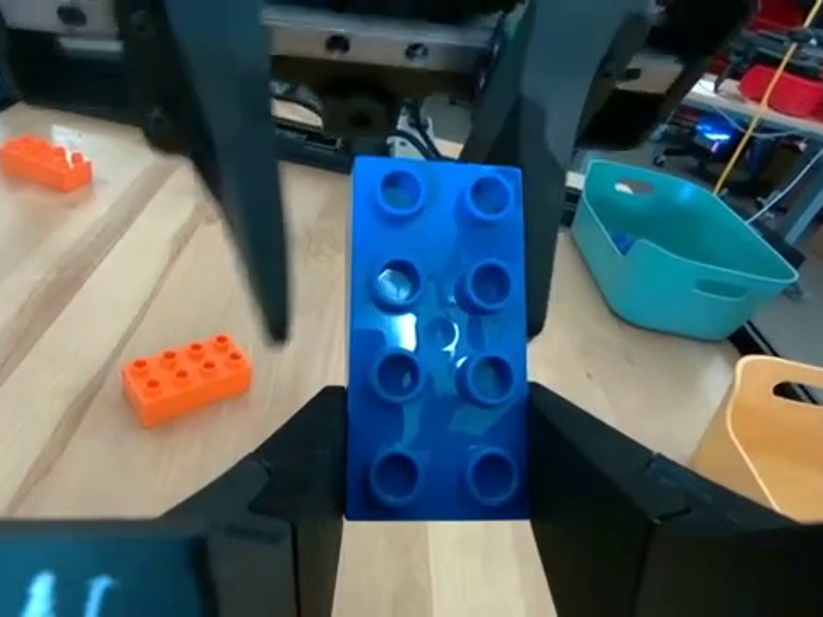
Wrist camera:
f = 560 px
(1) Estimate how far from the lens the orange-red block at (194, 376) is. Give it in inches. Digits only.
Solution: 11.8
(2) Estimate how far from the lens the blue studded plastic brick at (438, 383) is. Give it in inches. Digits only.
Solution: 3.9
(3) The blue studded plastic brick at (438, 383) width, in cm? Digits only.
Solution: 3.2
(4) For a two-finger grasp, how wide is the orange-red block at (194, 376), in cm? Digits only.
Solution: 3.6
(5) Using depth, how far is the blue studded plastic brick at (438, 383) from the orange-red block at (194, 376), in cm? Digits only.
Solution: 23.1
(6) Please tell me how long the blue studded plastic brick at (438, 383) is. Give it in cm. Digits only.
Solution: 6.5
